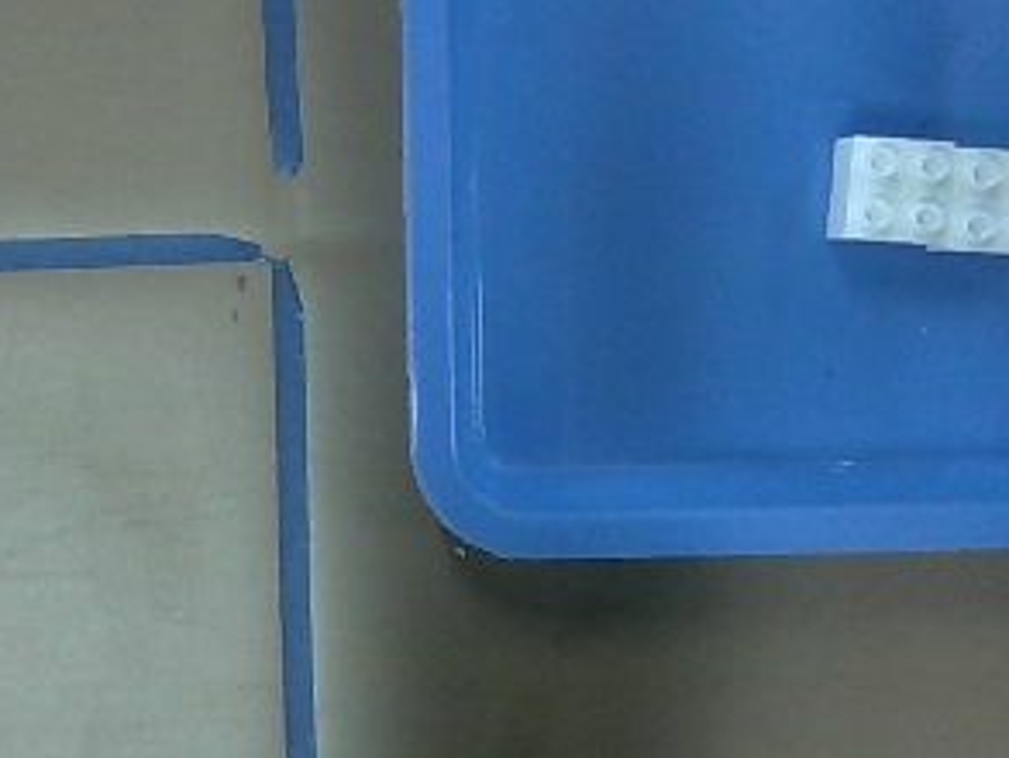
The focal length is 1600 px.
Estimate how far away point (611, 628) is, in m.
0.525
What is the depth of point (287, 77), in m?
0.509
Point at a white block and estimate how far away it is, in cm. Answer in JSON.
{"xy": [934, 194], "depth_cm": 49.5}
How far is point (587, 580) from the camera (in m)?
0.523
